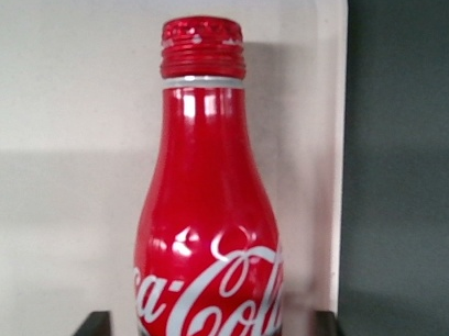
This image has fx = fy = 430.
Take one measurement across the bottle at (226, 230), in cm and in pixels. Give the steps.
Physical size ≈ 4.4 cm
Edge pixels: (138, 230), (276, 230)
Apparent size = 276 - 138 = 138 px
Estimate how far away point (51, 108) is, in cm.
18.6
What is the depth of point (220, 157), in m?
0.128
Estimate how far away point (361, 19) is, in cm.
17.1
